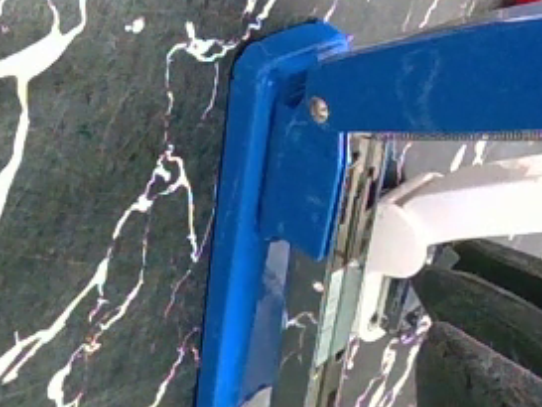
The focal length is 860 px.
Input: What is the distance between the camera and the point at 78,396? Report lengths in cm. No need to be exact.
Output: 22 cm
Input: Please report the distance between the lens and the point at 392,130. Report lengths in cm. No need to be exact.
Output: 18 cm
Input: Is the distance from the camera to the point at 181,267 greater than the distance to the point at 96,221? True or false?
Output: True
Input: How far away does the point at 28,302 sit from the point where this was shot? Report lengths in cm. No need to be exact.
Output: 19 cm
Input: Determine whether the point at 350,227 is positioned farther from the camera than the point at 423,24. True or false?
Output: False
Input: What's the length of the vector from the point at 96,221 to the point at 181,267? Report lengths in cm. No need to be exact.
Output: 4 cm
